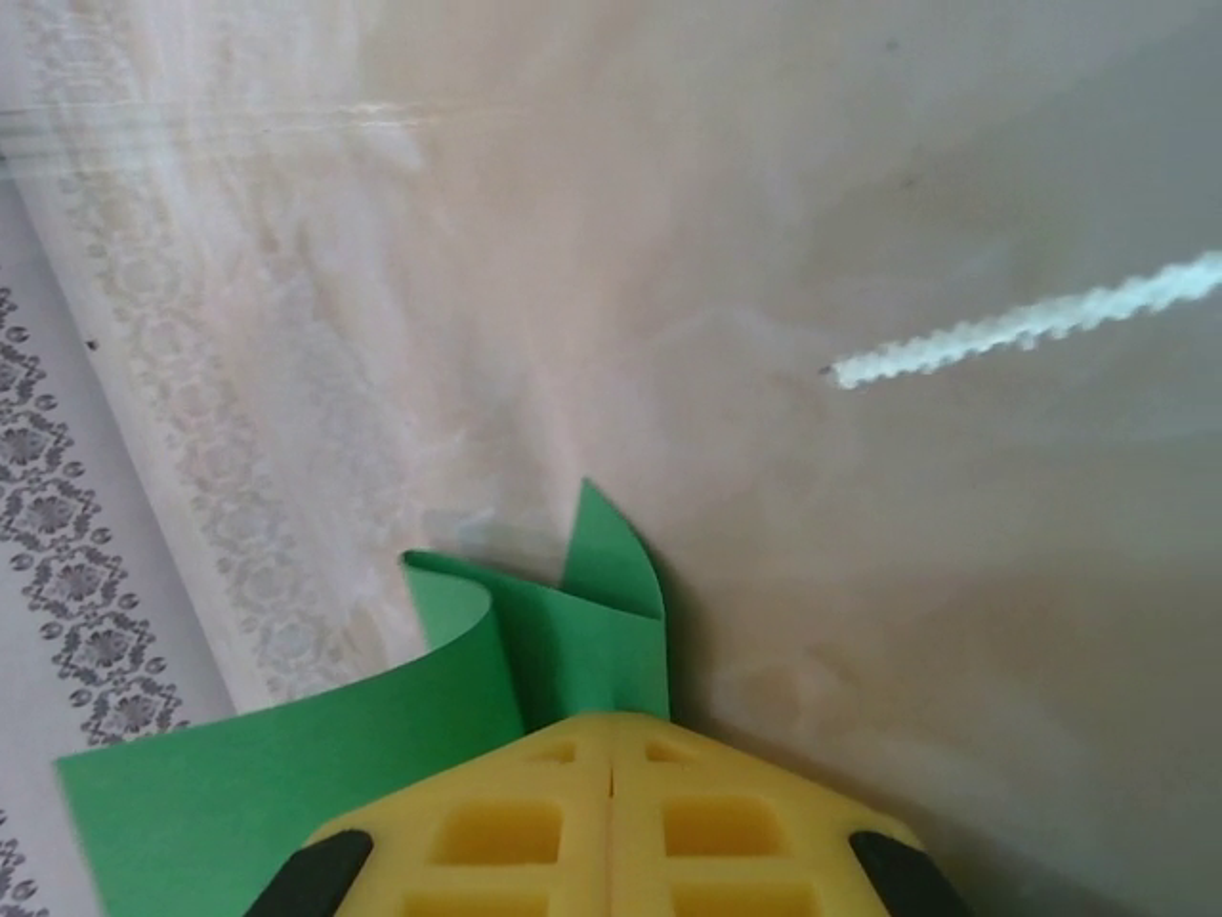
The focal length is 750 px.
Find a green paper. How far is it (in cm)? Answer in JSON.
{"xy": [188, 816], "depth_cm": 8.3}
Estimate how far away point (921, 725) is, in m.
0.064
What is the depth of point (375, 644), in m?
0.195
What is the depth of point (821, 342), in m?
0.059
